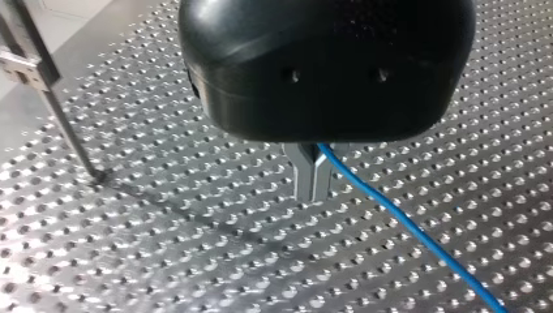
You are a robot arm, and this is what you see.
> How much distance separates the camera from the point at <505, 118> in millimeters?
I'd say 395 mm.
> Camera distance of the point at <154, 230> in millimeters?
It's roughly 304 mm from the lens.
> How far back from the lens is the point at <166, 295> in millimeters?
Its depth is about 273 mm.
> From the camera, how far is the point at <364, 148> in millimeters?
Around 364 mm.
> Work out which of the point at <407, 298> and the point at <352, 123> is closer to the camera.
I'd say the point at <352, 123>.
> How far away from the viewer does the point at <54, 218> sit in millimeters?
304 mm or so.
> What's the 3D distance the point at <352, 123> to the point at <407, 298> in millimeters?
Estimated: 220 mm.
